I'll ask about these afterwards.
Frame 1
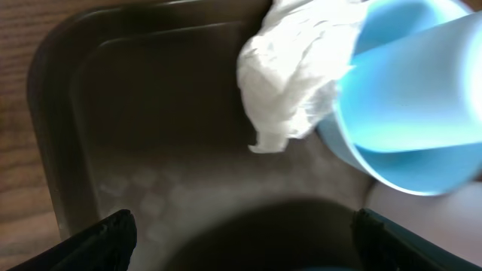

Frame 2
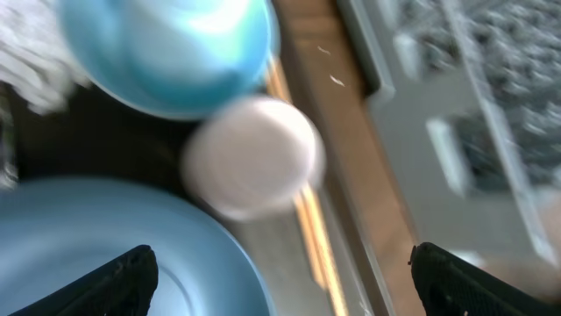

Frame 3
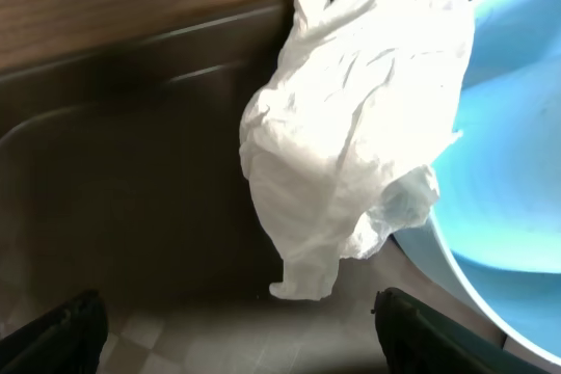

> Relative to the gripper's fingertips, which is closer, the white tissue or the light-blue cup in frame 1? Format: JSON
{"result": "white tissue"}
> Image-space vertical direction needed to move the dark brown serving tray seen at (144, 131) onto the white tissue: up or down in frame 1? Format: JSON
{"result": "up"}
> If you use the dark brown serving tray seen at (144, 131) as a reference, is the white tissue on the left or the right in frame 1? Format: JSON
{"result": "right"}
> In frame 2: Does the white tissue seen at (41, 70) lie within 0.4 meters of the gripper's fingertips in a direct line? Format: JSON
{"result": true}
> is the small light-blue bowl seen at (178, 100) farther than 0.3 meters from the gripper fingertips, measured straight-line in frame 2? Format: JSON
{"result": false}
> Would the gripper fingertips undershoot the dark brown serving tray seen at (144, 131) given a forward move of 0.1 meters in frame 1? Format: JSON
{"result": false}
